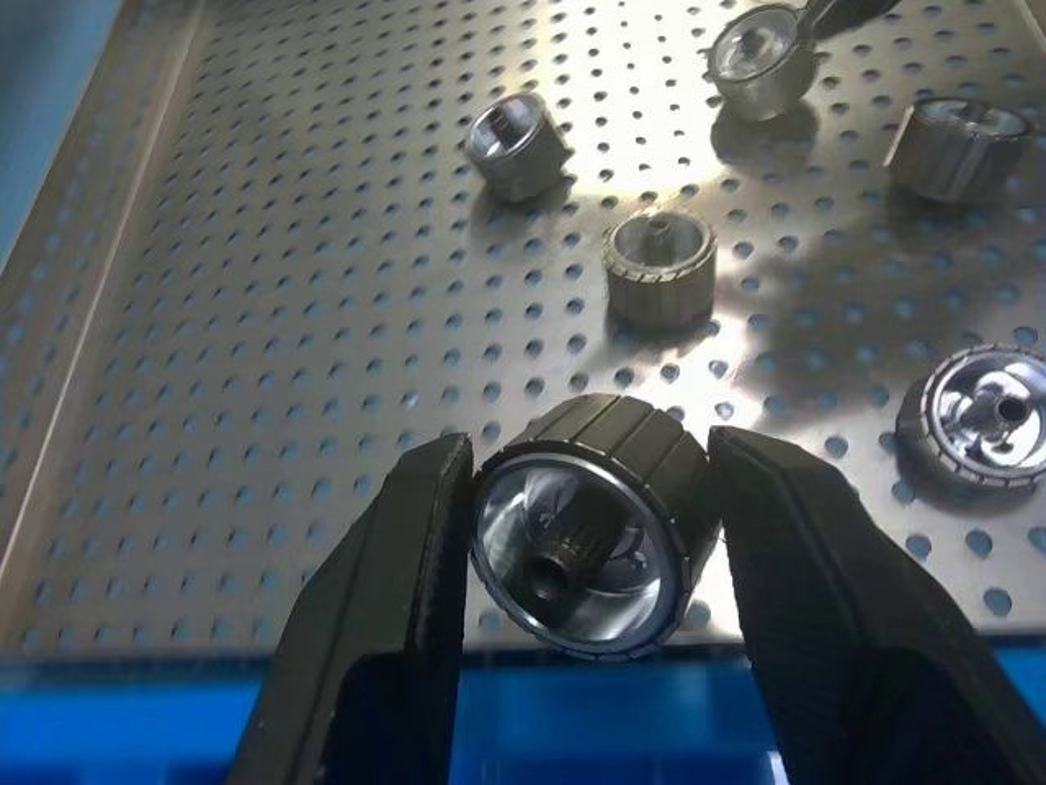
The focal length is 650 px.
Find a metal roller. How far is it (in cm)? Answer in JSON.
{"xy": [597, 522], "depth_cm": 9.1}
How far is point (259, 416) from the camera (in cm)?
24.0
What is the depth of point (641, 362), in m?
0.213
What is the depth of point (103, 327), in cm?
28.0
